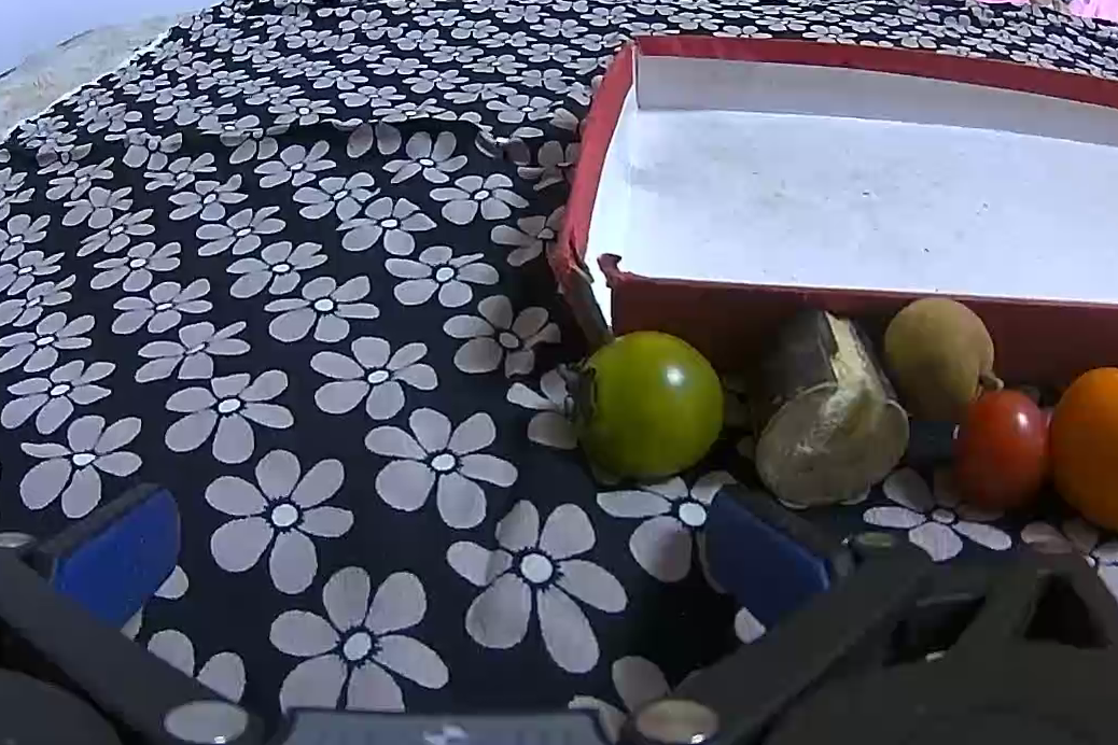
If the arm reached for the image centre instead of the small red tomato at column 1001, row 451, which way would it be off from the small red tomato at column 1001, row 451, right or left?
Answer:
Left.
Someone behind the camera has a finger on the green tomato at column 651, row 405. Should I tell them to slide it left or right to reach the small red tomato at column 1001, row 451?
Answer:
Right.
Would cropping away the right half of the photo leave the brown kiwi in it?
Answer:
No.
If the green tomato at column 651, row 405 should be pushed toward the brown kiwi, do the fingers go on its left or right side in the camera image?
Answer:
Left.
